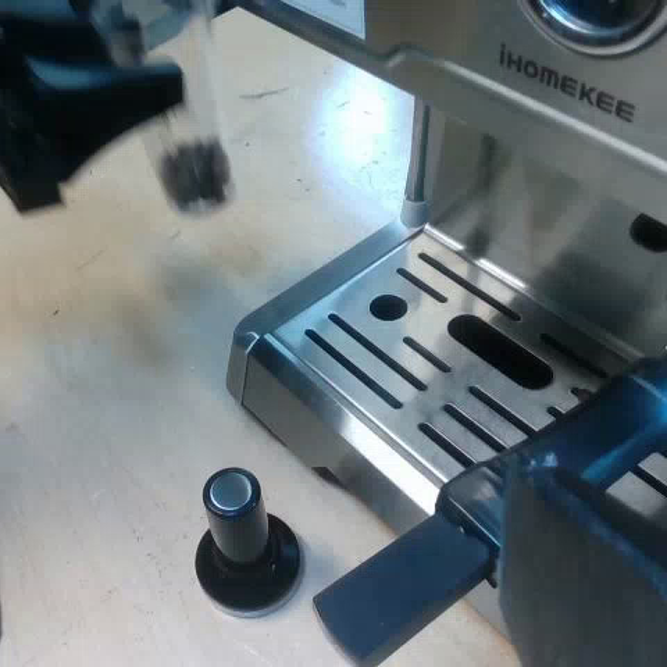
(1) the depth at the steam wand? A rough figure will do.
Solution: about 41 centimeters
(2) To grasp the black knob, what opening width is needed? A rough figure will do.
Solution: about 5 centimeters
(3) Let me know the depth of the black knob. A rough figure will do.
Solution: about 37 centimeters
